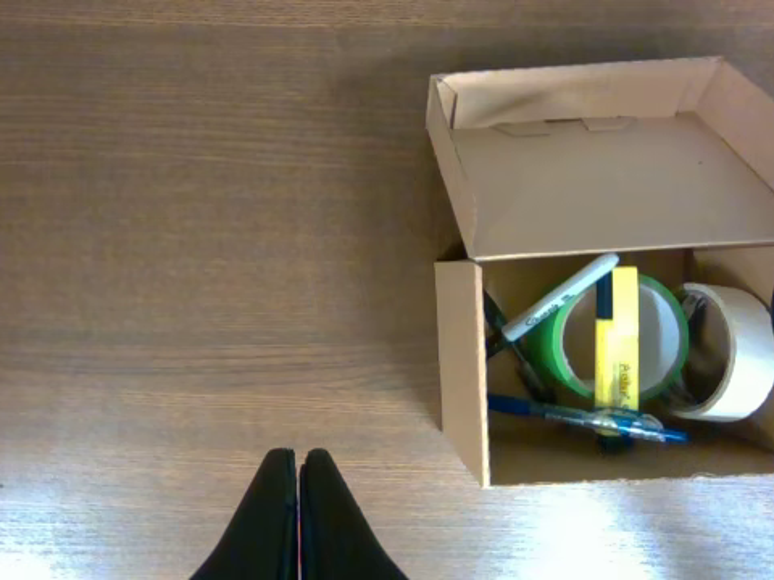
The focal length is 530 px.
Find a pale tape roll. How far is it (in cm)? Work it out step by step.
Location: (739, 393)
Opposite edges: (722, 420), (734, 289)
Apparent size = √((734 − 722)² + (420 − 289)²) = 132 px
Real size ≈ 8.4 cm
Distance = focal length × real size / apparent size = 530 × 8.4 / 132 = 33.7 cm
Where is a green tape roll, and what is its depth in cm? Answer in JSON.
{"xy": [665, 352], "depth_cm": 33.6}
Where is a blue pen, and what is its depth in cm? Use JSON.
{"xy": [639, 426], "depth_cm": 32.1}
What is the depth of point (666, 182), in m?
0.322
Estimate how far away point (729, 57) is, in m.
0.385
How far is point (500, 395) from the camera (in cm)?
39.6
